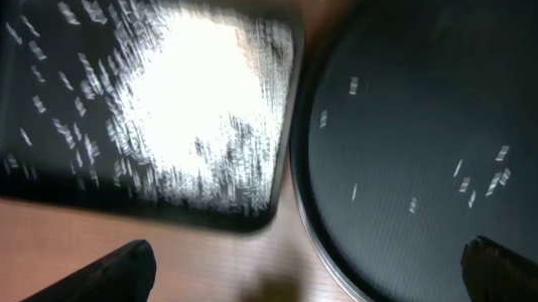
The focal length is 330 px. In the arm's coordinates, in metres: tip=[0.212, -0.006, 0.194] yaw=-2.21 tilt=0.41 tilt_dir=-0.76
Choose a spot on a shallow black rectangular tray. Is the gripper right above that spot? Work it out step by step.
Shallow black rectangular tray: at (30, 173)
Going straight down, the gripper lands at: (295, 169)
Error right in the image ≈ -0.237 m
Error up in the image ≈ -0.007 m
Image right, in the arm's axes = (cos(yaw), sin(yaw)) = (cos(-2.21), sin(-2.21)) = (-0.597, -0.803)
Image up, in the arm's axes = (-sin(yaw), cos(yaw)) = (0.803, -0.597)
Move = error right × image right + error up × image up = -0.237 × (-0.597, -0.803) + (-0.007) × (0.803, -0.597) = (0.136, 0.194) m
Target = tip + move = (0.212, -0.006) + (0.136, 0.194) = (0.348, 0.188) m
Distance to move = √(0.136² + 0.194²) = 0.237 m
Lined up (within 0.02 m)? 0.237 ≥ 0.02, so no
